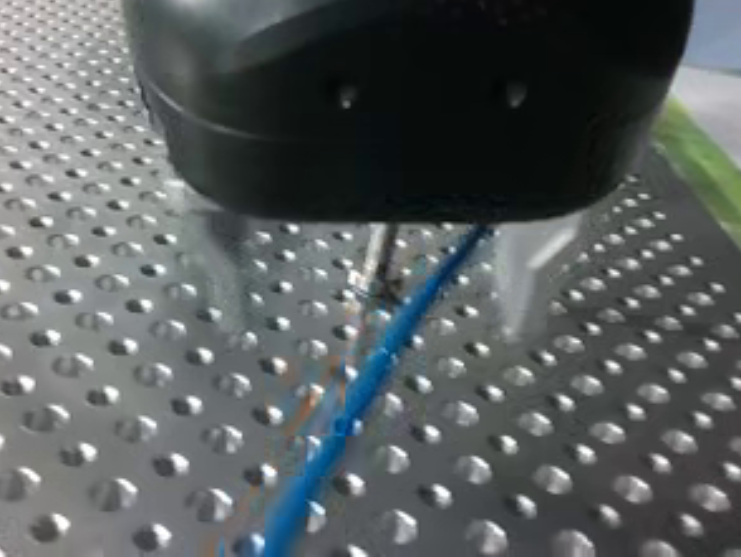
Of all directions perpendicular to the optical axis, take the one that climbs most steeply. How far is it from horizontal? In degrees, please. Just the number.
60
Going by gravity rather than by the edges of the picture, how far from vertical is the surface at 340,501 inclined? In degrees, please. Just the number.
90
